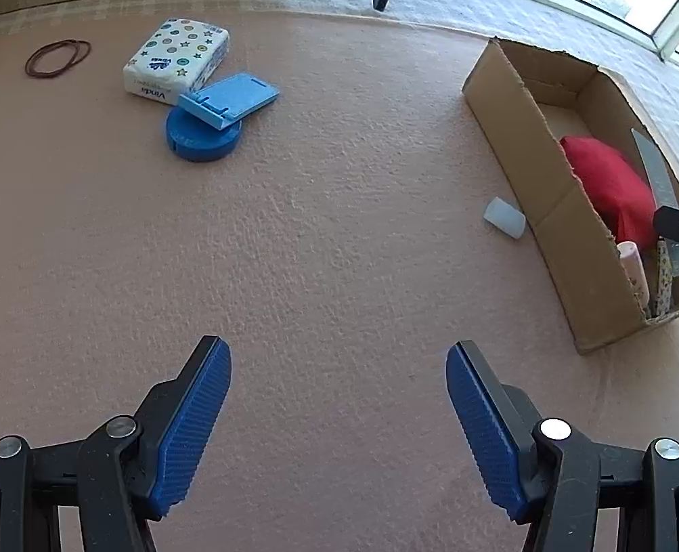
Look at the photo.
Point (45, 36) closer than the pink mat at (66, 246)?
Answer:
Nope.
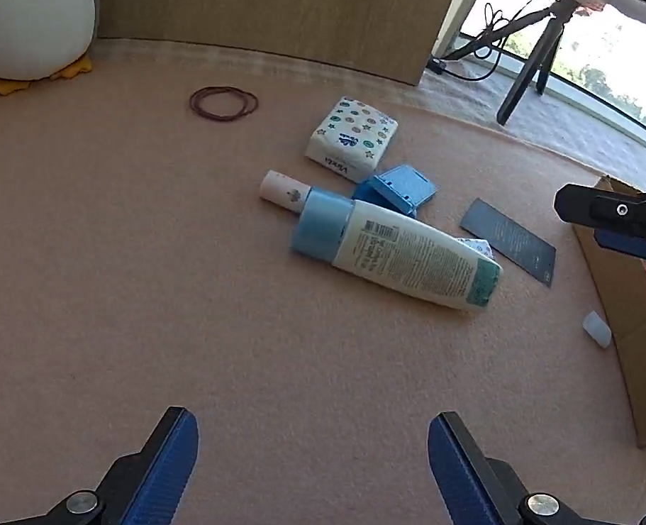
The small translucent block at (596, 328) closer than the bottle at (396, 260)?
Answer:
Nope.
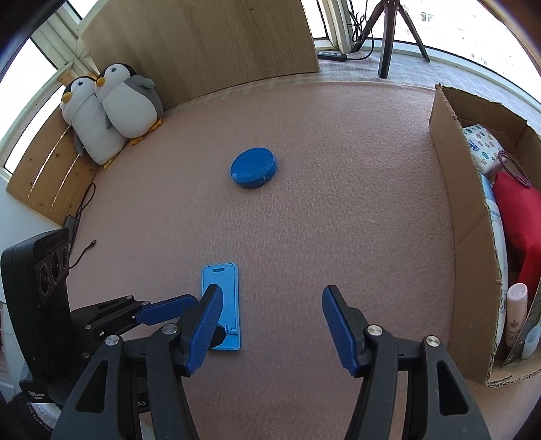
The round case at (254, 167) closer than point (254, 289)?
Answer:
Nope.
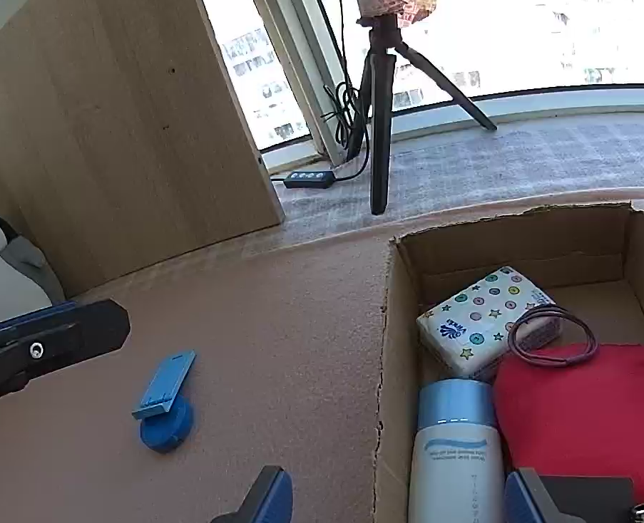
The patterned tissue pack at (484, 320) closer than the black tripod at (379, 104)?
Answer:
Yep.
